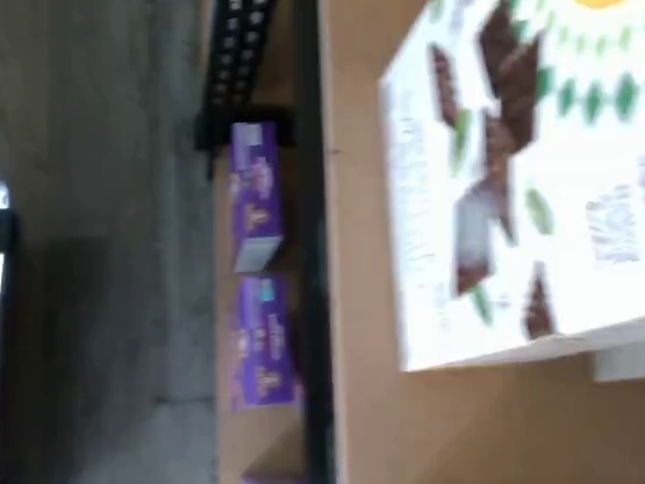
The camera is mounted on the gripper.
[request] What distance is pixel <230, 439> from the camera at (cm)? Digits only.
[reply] 94.4
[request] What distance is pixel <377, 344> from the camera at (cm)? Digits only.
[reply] 31.3
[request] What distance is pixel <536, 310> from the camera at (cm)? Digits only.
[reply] 20.0
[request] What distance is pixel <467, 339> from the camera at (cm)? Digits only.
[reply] 24.5
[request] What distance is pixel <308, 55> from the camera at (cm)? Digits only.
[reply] 37.9
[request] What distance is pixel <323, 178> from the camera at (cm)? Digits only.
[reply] 34.8
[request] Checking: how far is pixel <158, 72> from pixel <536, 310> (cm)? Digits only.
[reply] 104.1
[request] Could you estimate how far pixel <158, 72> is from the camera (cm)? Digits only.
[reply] 114.4
